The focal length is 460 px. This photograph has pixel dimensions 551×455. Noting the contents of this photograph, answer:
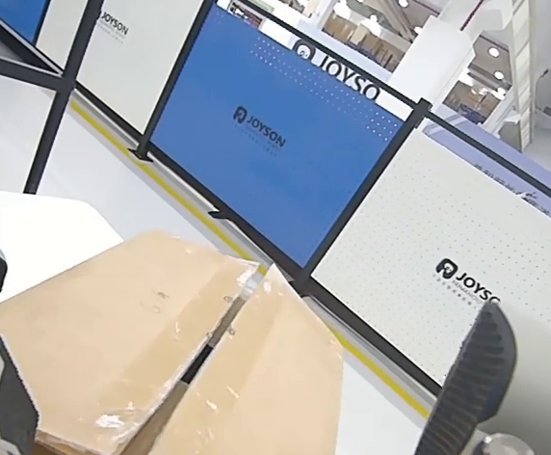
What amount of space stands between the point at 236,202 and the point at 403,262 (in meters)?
1.090

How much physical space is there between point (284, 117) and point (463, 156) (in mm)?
1016

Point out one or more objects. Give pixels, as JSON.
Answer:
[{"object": "box", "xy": [234, 444]}]

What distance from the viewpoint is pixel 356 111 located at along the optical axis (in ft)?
8.466

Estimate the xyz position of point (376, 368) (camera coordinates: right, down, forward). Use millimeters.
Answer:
(504, 713, 2279)

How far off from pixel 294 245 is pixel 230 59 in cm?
119.2

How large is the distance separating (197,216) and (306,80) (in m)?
0.976

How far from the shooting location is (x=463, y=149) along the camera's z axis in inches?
94.05

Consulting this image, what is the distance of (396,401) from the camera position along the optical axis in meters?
2.107

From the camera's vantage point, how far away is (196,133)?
10.105 ft

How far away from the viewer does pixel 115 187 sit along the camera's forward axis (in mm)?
2433

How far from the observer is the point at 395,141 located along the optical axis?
8.163 feet

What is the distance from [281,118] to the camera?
278.9 centimetres

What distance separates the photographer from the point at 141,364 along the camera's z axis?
0.910 ft

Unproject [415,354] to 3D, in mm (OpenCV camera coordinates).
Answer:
(749, 686, 2447)
